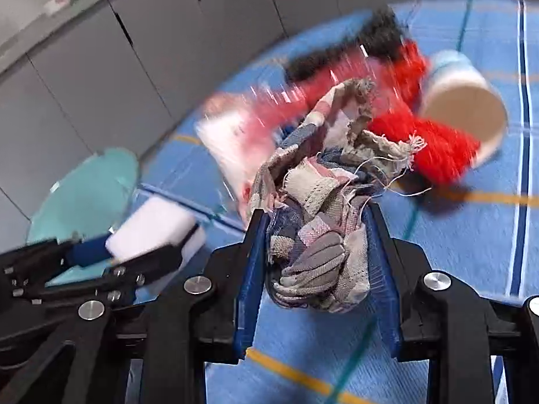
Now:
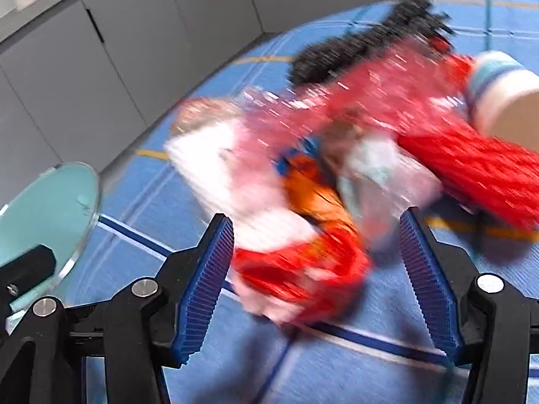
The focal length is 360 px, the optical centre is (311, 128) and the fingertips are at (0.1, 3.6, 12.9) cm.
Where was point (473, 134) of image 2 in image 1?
[410, 117]
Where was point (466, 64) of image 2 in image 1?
[420, 62]
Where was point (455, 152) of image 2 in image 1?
[395, 130]
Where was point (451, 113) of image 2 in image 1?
[395, 102]
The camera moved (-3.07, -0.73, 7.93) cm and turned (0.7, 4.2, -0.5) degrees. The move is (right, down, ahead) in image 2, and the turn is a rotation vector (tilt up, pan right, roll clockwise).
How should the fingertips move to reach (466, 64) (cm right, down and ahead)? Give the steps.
Same point in image 1: (420, 62)
Lens distortion: too large to triangulate
Depth by eye ≈ 22.6 cm
Right of the camera ≈ 10.5 cm
Down from the camera ≈ -4.3 cm
From the fingertips = (right, down, depth) − fingertips = (10.5, -4.3, 22.6) − (0.1, 3.6, 12.9) = (10.4, -7.9, 9.7) cm
Between the fingers? no
